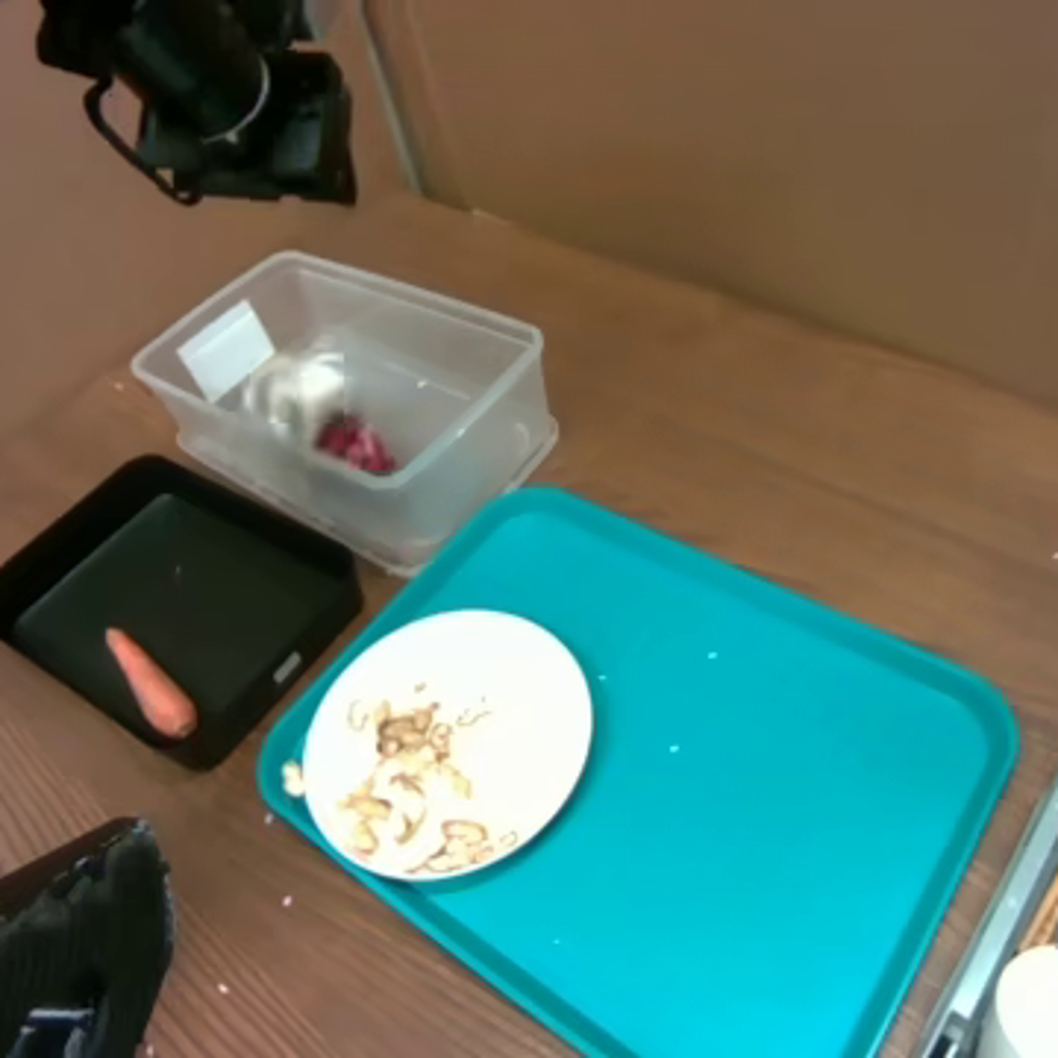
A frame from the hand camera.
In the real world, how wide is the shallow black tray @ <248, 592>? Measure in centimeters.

It's about 18.8 cm across.

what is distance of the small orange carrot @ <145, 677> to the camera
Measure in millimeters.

It's roughly 649 mm from the lens.

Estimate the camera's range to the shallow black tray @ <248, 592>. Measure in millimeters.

That's 735 mm.

